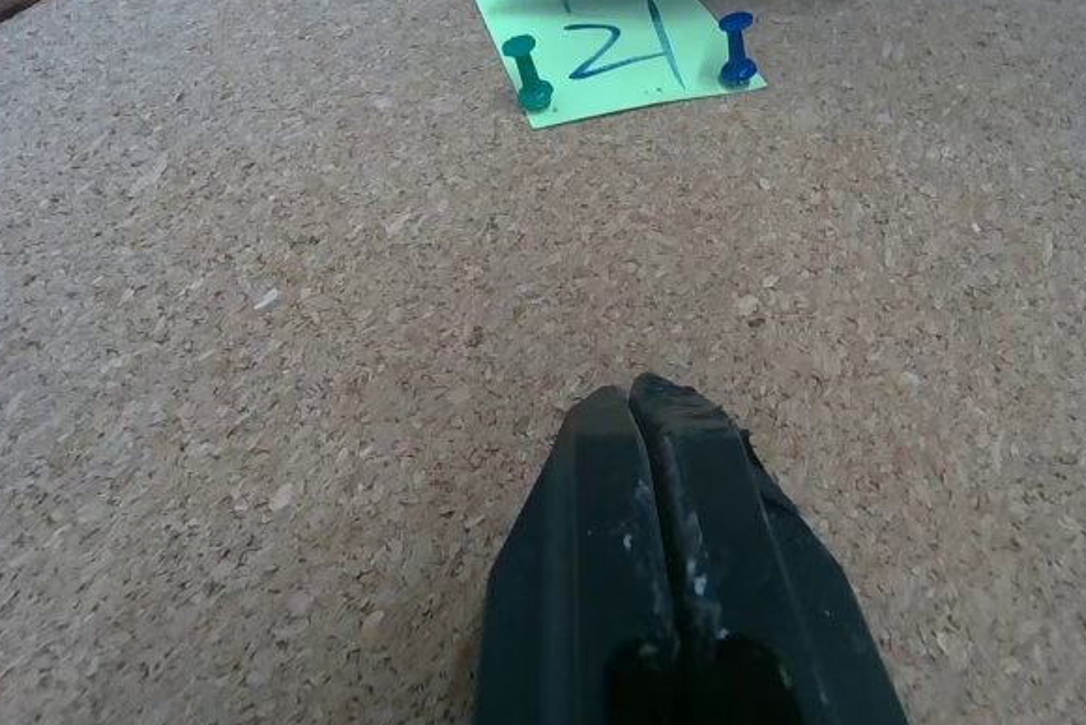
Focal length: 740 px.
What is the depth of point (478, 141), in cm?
14.5
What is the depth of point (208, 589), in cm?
9.2
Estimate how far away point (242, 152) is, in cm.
14.2
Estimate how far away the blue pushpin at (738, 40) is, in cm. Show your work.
True size ≈ 1.5 cm
Edges: (738, 12), (738, 87)
Size in the image = 87 - 12 = 75 px
Distance = focal length * true size / size in the image = 740 * 1.5 / 75 = 14.8 cm
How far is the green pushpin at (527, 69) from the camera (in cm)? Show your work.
True size ≈ 1.5 cm
Edges: (516, 36), (540, 109)
Size in the image = sqrt((540 - 516)^2 + (109 - 36)^2) = 77 px
Distance = focal length * true size / size in the image = 740 * 1.5 / 77 = 14.4 cm
